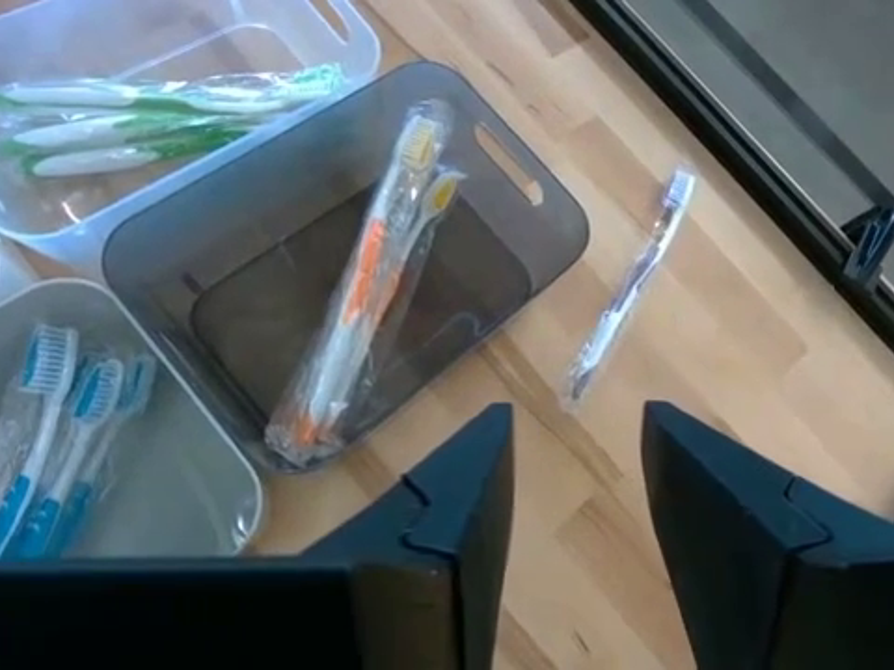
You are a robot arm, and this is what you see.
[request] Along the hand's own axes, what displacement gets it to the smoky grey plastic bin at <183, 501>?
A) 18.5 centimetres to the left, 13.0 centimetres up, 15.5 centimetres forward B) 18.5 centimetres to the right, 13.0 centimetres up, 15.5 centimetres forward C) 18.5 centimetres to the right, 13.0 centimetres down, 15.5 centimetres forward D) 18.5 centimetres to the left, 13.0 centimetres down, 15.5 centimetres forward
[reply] D
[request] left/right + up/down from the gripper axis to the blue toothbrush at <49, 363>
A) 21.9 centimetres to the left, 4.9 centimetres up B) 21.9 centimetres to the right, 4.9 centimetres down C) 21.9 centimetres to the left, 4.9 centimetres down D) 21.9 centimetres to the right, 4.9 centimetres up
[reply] C
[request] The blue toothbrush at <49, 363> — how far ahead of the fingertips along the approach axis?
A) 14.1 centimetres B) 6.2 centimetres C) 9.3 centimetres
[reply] A
